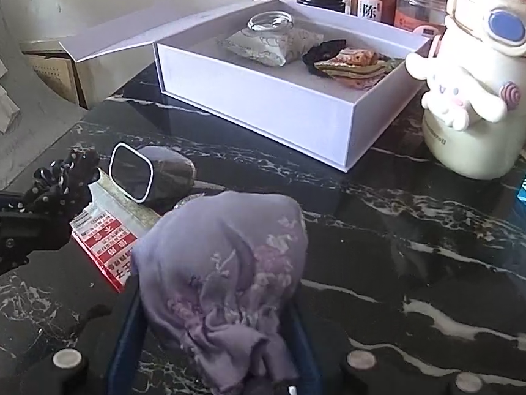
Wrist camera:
**Question:** Depth estimate for the white cartoon-dog kettle, please.
**Answer:** Estimated at 20.1 cm.

**Question:** Depth to the lilac drawstring pouch, please.
**Answer:** I'd estimate 10.0 cm.

**Question:** Before I do anything, I need to know how wide the lilac drawstring pouch is.
**Answer:** 4.1 cm wide.

**Question:** depth of the white box at (324, 119)
**Answer:** Around 27.4 cm.

